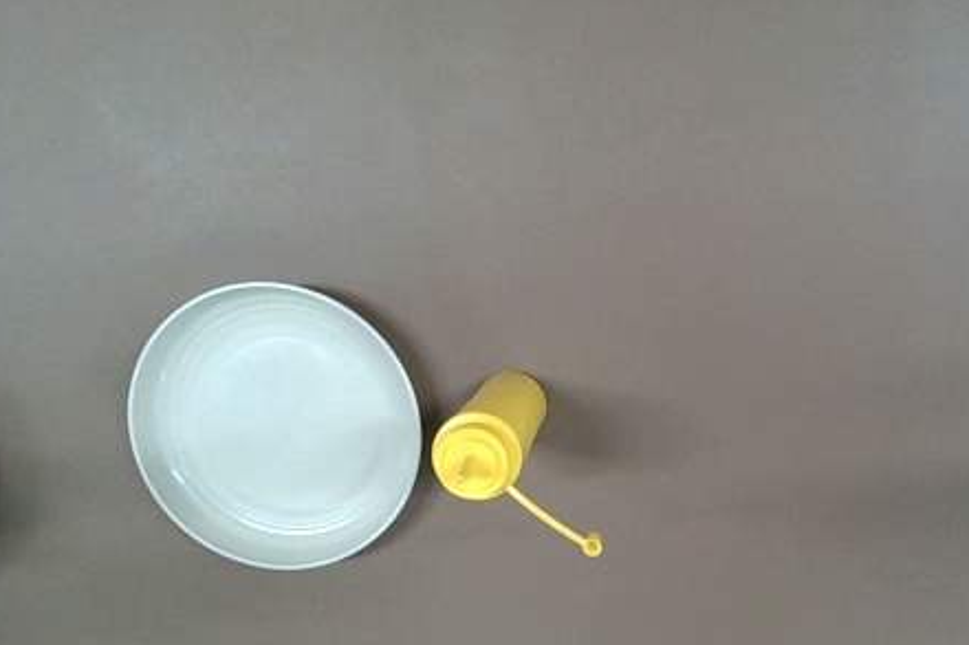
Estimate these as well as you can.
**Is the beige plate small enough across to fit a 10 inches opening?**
yes

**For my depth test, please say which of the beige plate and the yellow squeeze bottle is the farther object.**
the beige plate

